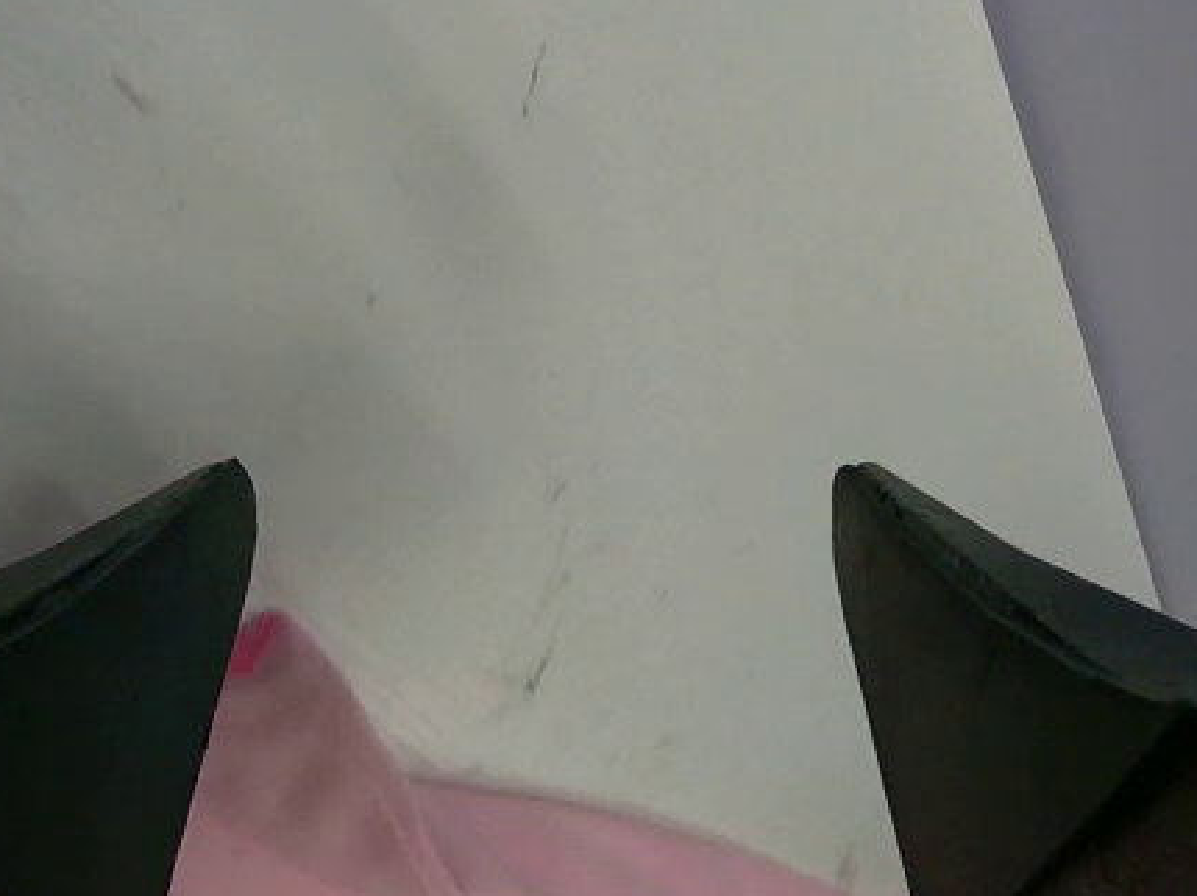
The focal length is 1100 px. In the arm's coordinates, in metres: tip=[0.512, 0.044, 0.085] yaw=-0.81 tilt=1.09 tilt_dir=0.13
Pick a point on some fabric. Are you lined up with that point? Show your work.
Fabric: pixel (343, 886)
Spot straight below the gripper: (276, 431)
Offset right in the image ≈ 0.015 m
Offset up in the image ≈ -0.093 m
Image right, in the arm's axes = (cos(yaw), sin(yaw)) = (cos(-0.81), sin(-0.81)) = (0.689, -0.724)
Image up, in the arm's axes = (-sin(yaw), cos(yaw)) = (0.724, 0.689)
Move = offset right * image right + offset up * image up = 0.015 * (0.689, -0.724) + (-0.093) * (0.724, 0.689) = (-0.057, -0.075) m
Goal = tip + move = (0.512, 0.044) + (-0.057, -0.075) = (0.455, -0.031) m
Length of the move = sqrt((-0.057)^2 + (-0.075)^2) = 0.094 m
Lined up (within 0.02 m)? 0.094 >= 0.02, so no
